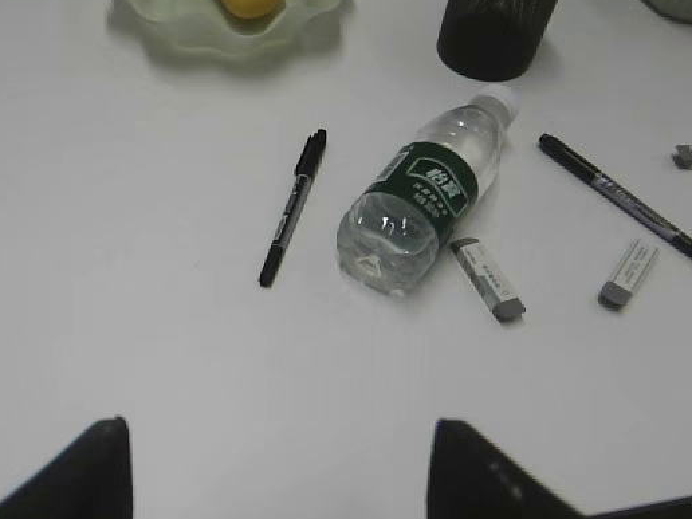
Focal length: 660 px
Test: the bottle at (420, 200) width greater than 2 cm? yes
